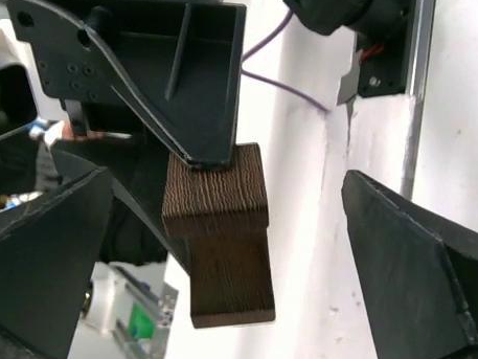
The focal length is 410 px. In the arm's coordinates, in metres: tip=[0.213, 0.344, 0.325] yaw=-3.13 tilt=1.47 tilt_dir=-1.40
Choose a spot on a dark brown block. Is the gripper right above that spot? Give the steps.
Dark brown block: at (231, 284)
Spot straight below the gripper: (227, 176)
Error right in the picture ≈ -0.010 m
Error up in the picture ≈ -0.035 m
Picture right, in the arm's axes = (cos(yaw), sin(yaw)) = (cos(-3.13), sin(-3.13)) = (-1.000, -0.012)
Picture up, in the arm's axes = (-sin(yaw), cos(yaw)) = (0.012, -1.000)
Move = error right · picture right + error up · picture up = -0.010 · (-1.000, -0.012) + (-0.035) · (0.012, -1.000) = (0.010, 0.035) m
Goal = tip + move = (0.213, 0.344) + (0.010, 0.035) = (0.223, 0.379) m
Distance to move = √(0.010² + 0.035²) = 0.036 m
Lined up (within 0.02 m)? 0.036 ≥ 0.02, so no
